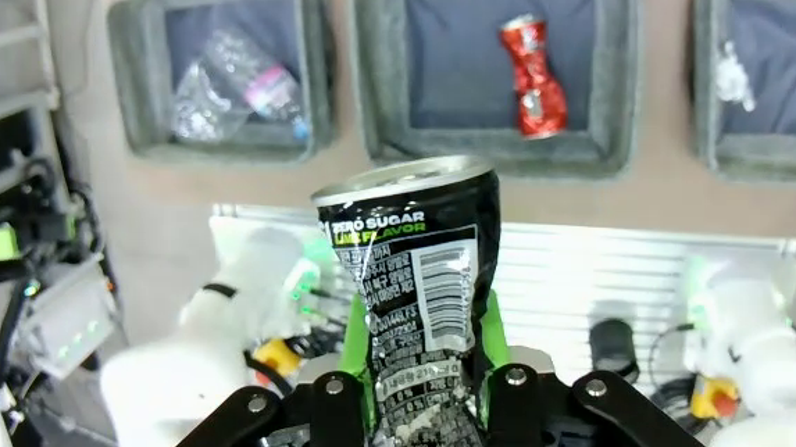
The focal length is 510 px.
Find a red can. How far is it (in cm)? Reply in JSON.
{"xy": [541, 93], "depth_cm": 50.9}
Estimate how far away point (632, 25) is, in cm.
43.8
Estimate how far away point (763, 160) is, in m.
0.489
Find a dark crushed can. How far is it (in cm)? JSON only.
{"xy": [413, 231], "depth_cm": 11.8}
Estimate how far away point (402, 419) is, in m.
0.117
